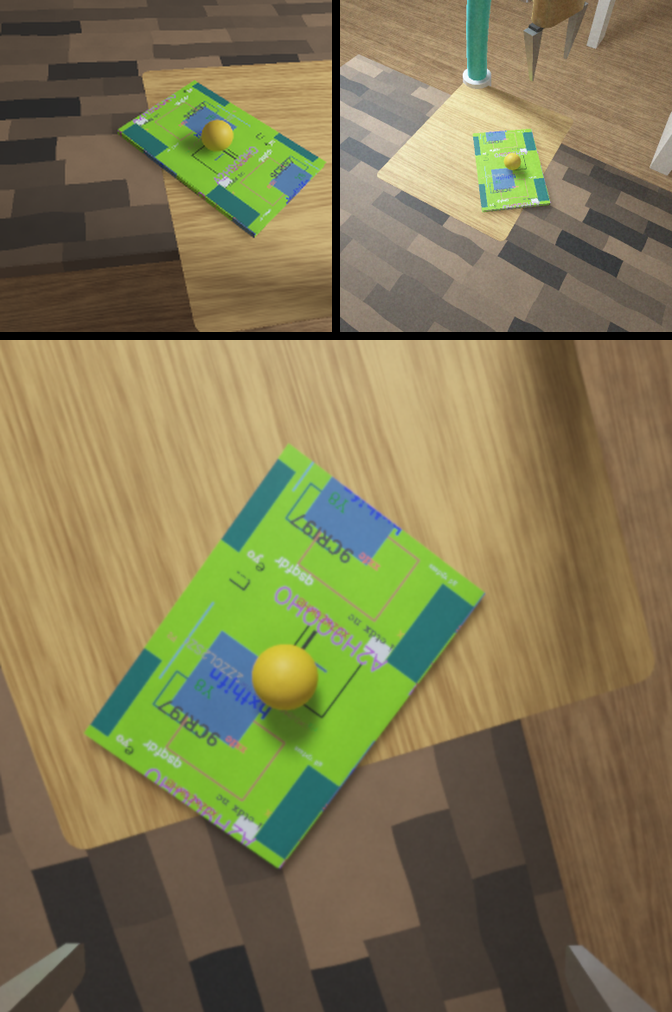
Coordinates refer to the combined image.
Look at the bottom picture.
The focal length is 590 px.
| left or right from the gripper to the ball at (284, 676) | Left. |
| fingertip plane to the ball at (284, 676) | 25.4 centimetres. |
